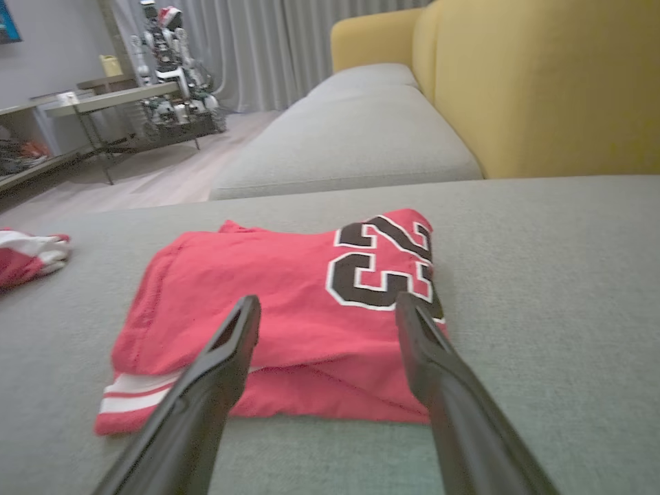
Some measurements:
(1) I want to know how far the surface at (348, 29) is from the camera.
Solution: 2691 mm.
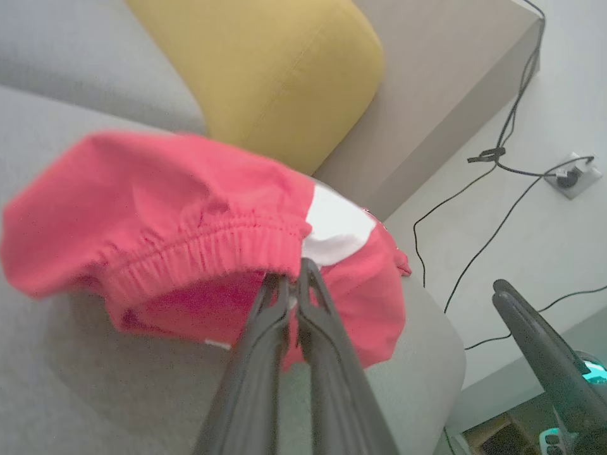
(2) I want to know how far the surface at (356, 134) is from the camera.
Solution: 848 mm.
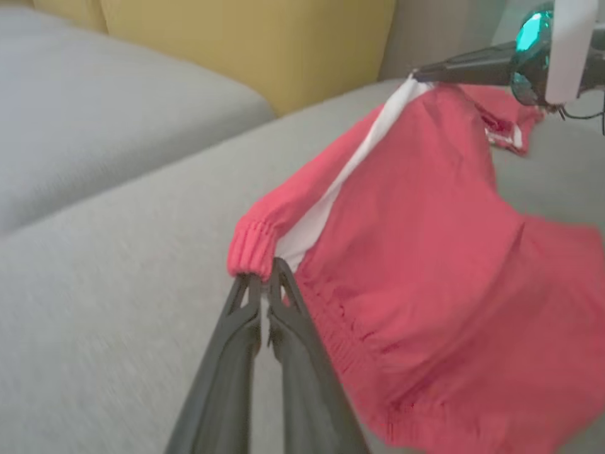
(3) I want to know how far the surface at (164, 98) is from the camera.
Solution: 600 mm.
